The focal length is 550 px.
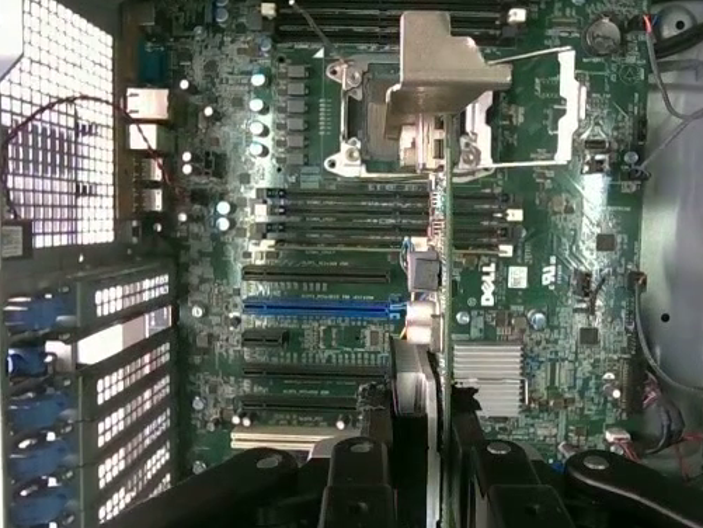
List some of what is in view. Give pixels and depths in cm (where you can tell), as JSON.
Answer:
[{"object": "gpu", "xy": [414, 393], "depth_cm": 14.4}, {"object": "motherboard", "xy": [559, 254], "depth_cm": 32.9}, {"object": "cpu socket", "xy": [432, 99]}]

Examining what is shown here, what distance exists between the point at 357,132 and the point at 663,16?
205 millimetres

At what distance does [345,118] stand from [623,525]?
0.902 ft

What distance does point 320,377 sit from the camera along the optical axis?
0.345 m

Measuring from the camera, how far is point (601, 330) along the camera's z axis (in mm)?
331

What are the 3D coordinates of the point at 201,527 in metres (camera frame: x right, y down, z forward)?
(-0.023, 0.040, 0.087)

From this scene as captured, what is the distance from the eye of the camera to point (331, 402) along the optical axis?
0.345m

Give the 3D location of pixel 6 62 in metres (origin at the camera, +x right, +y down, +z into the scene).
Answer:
(-0.125, -0.073, 0.205)

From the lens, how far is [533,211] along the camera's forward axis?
1.077 ft

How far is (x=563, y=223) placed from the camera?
32.7 cm

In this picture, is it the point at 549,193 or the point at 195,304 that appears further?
the point at 195,304

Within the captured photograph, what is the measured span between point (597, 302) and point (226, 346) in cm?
23.1

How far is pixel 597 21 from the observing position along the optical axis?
31.1 cm

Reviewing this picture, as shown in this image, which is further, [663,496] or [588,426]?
[588,426]

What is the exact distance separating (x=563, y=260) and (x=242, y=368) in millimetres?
209

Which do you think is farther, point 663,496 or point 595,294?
point 595,294

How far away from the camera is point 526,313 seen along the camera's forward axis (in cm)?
33.4

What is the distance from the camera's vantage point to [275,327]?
34.6 cm
